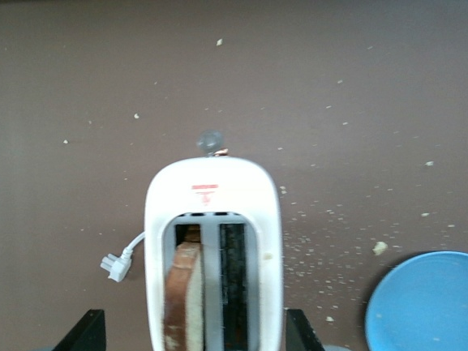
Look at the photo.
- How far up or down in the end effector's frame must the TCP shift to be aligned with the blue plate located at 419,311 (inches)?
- It's 4.6 in down.
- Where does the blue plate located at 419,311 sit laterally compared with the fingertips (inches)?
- About 11.4 in to the right, I think.
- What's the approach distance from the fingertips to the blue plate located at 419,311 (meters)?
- The blue plate located at 419,311 is 0.256 m ahead.
